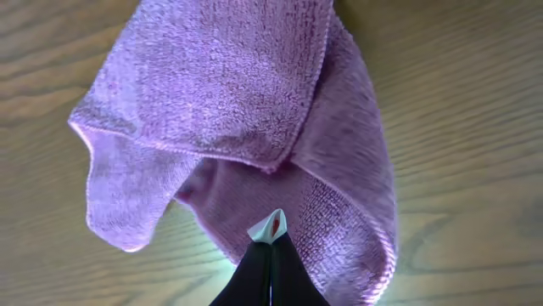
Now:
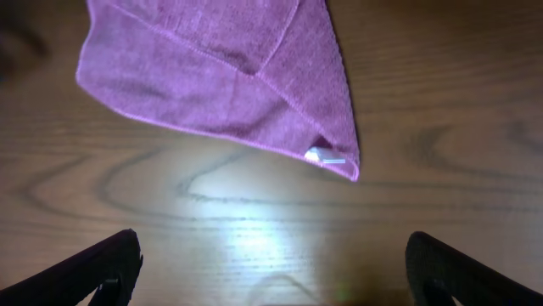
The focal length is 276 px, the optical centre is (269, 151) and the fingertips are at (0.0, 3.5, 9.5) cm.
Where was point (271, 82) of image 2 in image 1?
[306, 161]
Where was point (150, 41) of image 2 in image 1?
[152, 156]
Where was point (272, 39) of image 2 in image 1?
[296, 105]
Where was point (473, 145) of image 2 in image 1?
out of view
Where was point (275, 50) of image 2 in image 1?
[304, 119]
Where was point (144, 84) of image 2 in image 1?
[151, 209]
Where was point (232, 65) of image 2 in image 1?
[243, 158]
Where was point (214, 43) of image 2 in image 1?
[217, 137]
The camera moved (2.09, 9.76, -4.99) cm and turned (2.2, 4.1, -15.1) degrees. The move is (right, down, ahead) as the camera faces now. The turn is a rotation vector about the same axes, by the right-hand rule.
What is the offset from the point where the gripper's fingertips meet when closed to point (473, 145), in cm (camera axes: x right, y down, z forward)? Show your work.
In image 1: out of view, so can't triangulate
Depth ≈ 24.1 cm
Right of the camera ≈ 18.1 cm
Down from the camera ≈ -0.5 cm
From the fingertips = (right, down, depth) − fingertips = (18.1, -0.5, 24.1) − (0.0, 3.5, 9.5) = (18.1, -4.0, 14.6) cm
Between the fingers? no
